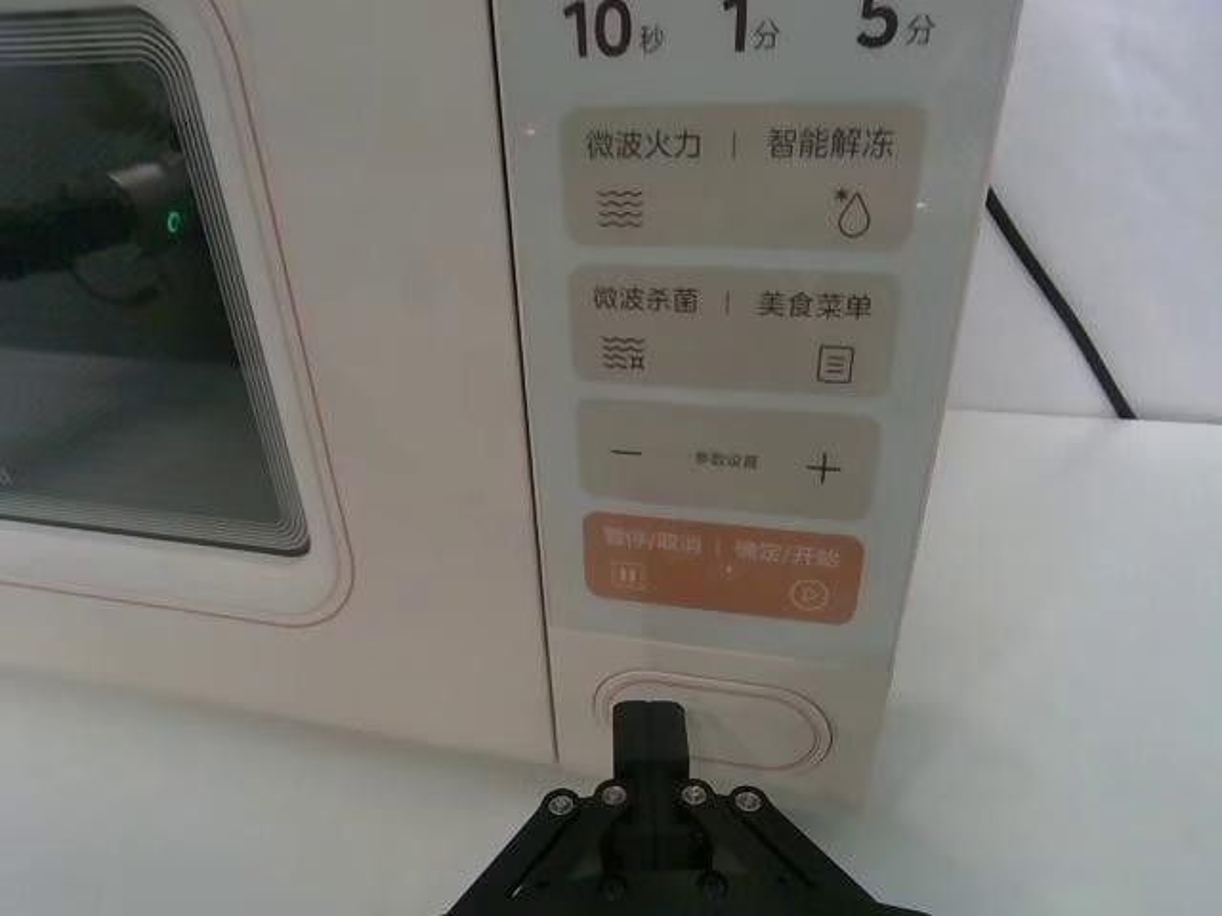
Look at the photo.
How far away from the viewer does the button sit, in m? Roughly 0.177 m
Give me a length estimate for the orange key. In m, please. Roughly 0.057 m
